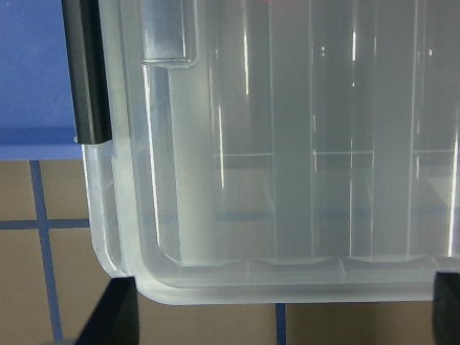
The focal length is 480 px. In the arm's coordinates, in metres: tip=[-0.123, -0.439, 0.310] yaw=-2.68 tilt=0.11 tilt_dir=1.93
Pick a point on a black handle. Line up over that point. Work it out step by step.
Black handle: at (78, 12)
Where the gripper would land: (261, 107)
Error right in the image: about -0.100 m
Error up in the image: about 0.089 m
Image right, in the arm's axes = (cos(yaw), sin(yaw)) = (cos(-2.68), sin(-2.68)) = (-0.895, -0.445)
Image up, in the arm's axes = (-sin(yaw), cos(yaw)) = (0.445, -0.895)
Move = error right * image right + error up * image up = -0.100 * (-0.895, -0.445) + 0.089 * (0.445, -0.895) = (0.129, -0.035) m
Goal = tip + move = (-0.123, -0.439) + (0.129, -0.035) = (0.006, -0.474) m
Distance to move = sqrt(0.129^2 + (-0.035)^2) = 0.134 m
Already lined up (within 0.02 m)? 0.134 >= 0.02, so no
